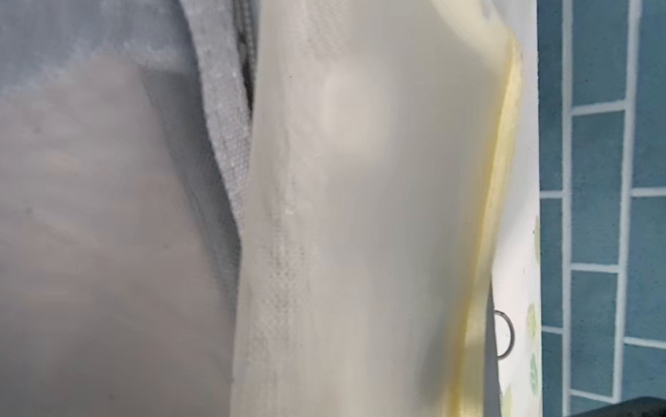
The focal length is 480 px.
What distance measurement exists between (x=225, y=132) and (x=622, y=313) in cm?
47.0

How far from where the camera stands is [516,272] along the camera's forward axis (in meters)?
0.321

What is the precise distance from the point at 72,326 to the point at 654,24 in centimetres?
43.7

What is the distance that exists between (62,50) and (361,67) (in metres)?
0.061

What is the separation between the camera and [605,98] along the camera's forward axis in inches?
16.32

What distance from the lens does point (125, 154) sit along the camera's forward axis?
7.5 centimetres

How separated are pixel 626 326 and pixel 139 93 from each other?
19.40 inches

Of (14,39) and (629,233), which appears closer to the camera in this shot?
(14,39)

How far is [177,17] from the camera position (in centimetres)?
8.4

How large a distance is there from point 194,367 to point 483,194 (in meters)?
0.127

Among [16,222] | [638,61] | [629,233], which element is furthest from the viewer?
[629,233]

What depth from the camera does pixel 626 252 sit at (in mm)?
439

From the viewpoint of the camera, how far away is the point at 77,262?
0.067 metres

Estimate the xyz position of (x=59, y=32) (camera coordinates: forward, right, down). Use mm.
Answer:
(66, -38, -22)

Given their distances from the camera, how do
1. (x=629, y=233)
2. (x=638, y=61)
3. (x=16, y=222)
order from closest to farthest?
(x=16, y=222)
(x=638, y=61)
(x=629, y=233)

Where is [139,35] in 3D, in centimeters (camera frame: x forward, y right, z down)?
(7.7, -3.1, -2.5)

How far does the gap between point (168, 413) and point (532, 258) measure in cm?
33.1

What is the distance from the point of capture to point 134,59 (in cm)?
7.6

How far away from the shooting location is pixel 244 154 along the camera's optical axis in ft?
0.296

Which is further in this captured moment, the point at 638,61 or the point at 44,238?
the point at 638,61

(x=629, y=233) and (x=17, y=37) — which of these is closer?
(x=17, y=37)

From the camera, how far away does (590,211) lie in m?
0.444

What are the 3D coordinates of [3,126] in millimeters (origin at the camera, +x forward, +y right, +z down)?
(60, -43, -10)
